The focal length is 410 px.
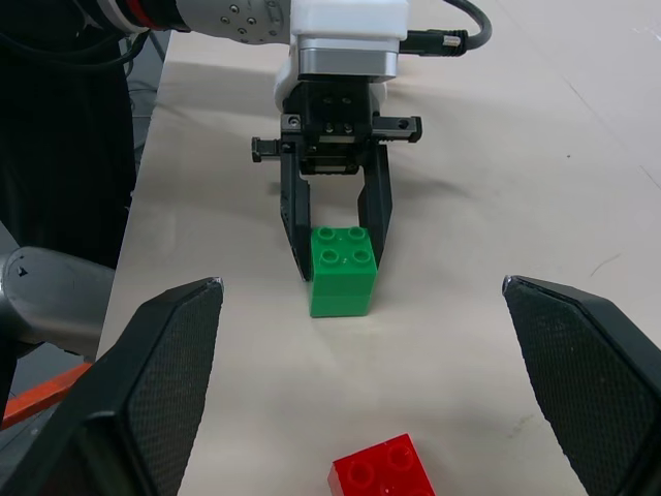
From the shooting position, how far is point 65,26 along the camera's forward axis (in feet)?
0.903

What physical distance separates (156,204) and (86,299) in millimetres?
180

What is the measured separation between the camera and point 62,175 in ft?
1.971

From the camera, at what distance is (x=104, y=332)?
206mm

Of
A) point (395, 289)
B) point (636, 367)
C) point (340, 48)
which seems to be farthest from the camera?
point (395, 289)

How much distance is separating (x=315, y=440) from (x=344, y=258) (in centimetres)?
8.2

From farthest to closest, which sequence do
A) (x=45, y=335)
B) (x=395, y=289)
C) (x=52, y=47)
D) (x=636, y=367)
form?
1. (x=45, y=335)
2. (x=52, y=47)
3. (x=395, y=289)
4. (x=636, y=367)

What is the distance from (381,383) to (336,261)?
0.063 m

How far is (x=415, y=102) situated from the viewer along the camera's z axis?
0.345 m

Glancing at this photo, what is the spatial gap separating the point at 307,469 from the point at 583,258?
207 mm

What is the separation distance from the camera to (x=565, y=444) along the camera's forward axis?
0.077 m

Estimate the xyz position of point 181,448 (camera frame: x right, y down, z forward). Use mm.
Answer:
(-25, 35, 71)

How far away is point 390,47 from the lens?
0.167m

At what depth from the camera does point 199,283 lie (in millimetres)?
94

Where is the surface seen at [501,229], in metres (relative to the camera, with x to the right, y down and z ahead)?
(0.114, -0.011, 0.262)

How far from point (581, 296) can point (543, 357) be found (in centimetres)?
1.5

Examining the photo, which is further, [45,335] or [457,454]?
[45,335]

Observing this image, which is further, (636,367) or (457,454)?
(457,454)

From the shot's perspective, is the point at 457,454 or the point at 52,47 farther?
the point at 52,47

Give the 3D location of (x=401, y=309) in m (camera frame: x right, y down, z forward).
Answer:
(0.041, 0.034, 0.221)

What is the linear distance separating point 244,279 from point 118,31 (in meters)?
0.203

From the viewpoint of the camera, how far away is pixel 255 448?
17.4 cm

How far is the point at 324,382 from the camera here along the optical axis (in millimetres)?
195
